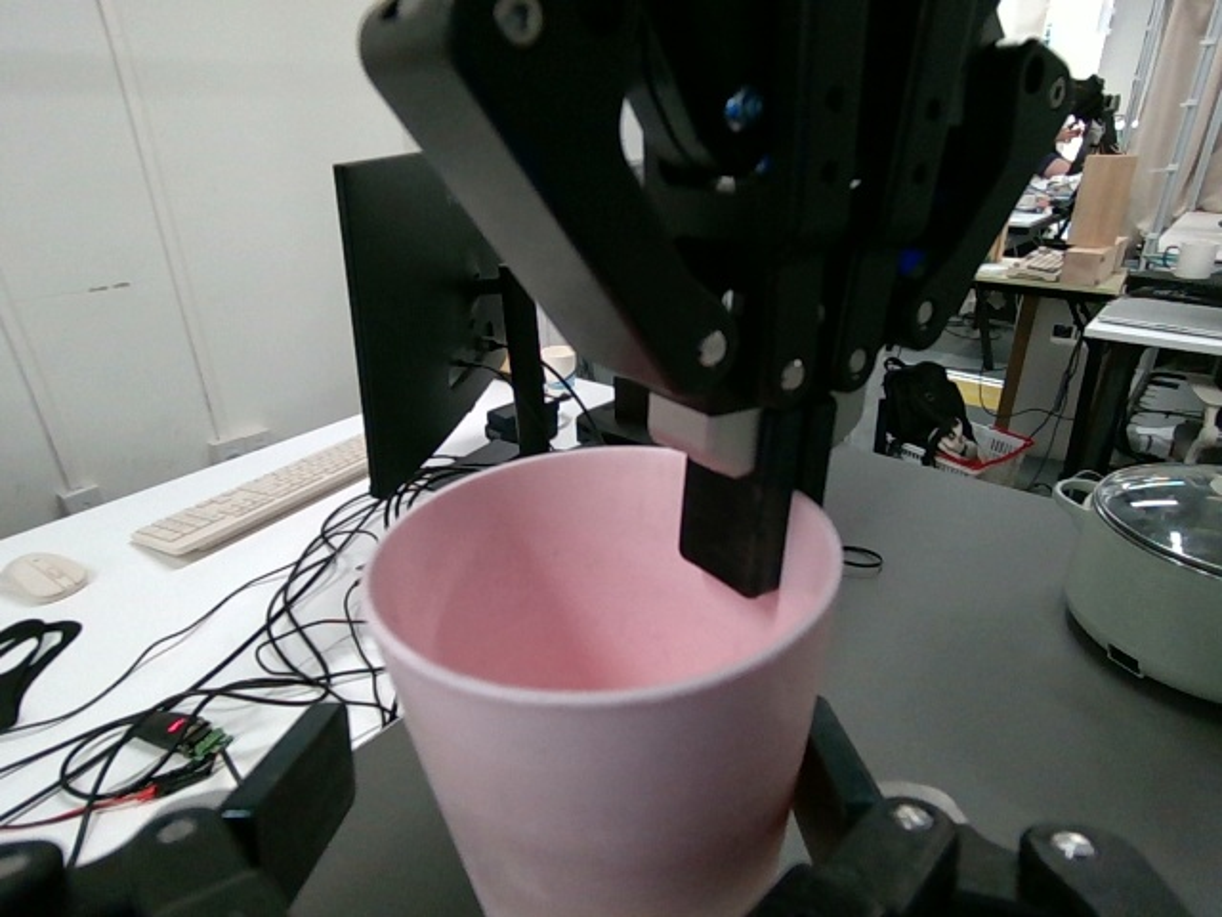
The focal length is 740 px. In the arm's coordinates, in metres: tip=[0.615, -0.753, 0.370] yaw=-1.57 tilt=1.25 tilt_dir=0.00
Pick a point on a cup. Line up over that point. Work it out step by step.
Cup: pixel (611, 725)
Going straight down, the gripper lands at: (570, 746)
Gap right in the image: about 0.010 m
Gap up in the image: about -0.053 m, after correcting for the viewing angle (in raw pixels, the point is above the landing spot)
Image right, in the arm's axes = (cos(yaw), sin(yaw)) = (cos(-1.57), sin(-1.57)) = (0.001, -1.000)
Image up, in the arm's axes = (-sin(yaw), cos(yaw)) = (1.000, 0.001)
Move = gap right * image right + gap up * image up = 0.010 * (0.001, -1.000) + (-0.053) * (1.000, 0.001) = (-0.053, -0.010) m
Target = tip + move = (0.615, -0.753) + (-0.053, -0.010) = (0.562, -0.763) m
Length of the move = sqrt((-0.053)^2 + (-0.010)^2) = 0.054 m
Lined up to begin with (within 0.02 m)? 0.054 >= 0.02, so no
